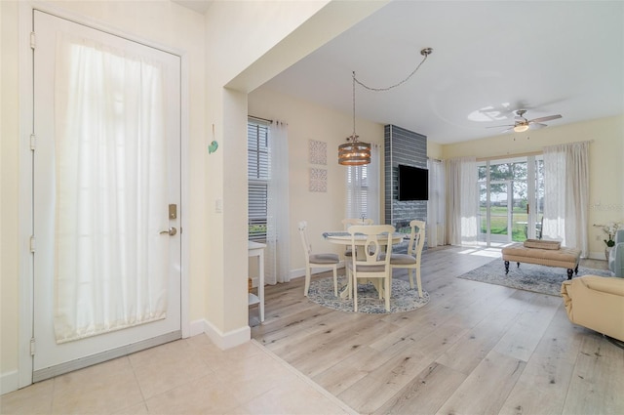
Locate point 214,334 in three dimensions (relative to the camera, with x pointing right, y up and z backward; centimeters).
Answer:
(-82, -107, -228)

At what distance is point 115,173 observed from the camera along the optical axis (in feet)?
6.61

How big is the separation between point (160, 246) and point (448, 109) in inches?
203

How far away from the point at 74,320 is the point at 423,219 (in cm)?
667

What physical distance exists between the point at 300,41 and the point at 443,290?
3.52m

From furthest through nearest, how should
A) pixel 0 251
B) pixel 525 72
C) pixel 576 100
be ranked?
1. pixel 576 100
2. pixel 525 72
3. pixel 0 251

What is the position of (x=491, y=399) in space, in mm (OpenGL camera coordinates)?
(1071, -1144, -1608)

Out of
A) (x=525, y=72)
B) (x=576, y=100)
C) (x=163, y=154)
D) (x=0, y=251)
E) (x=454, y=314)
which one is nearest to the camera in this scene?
(x=0, y=251)

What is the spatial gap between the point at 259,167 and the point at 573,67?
4343mm

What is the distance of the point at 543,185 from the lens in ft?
20.9

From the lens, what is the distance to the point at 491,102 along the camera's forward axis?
462 cm

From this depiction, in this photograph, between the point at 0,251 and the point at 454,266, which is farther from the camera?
the point at 454,266

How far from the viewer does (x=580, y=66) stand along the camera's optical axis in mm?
3465

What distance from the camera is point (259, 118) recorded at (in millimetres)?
3957

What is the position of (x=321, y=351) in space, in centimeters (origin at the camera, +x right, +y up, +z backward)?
(7, -115, -217)

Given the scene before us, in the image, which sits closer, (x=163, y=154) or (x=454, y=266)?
(x=163, y=154)

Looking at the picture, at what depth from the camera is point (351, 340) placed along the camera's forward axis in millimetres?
2336

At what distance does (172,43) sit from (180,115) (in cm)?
60

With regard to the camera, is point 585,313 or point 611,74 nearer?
point 585,313

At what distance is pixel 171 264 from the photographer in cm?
227

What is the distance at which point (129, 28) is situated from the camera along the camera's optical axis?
2.09 meters

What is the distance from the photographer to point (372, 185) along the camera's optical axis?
5.59m

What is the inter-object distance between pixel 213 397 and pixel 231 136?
1.84 metres
